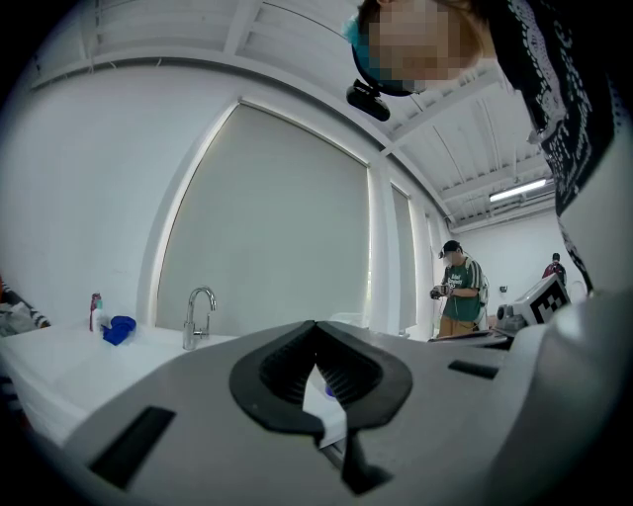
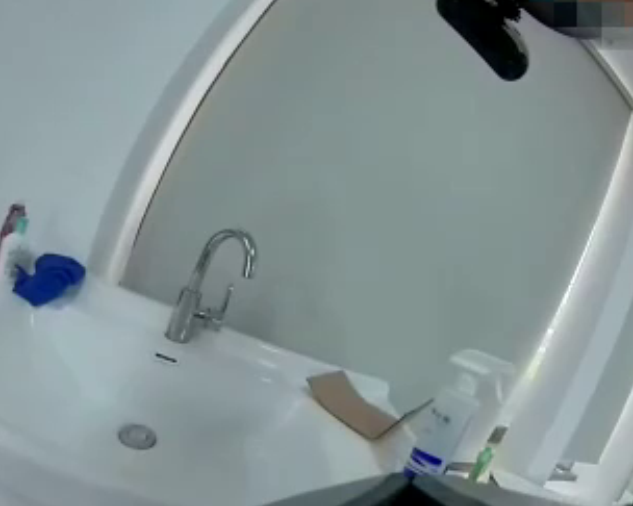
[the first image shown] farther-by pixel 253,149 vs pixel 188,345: 52.8cm.
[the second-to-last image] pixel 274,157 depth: 101.0cm.
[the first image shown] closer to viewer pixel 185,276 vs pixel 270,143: Pixel 185,276.
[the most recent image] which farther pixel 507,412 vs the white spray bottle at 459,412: Pixel 507,412.
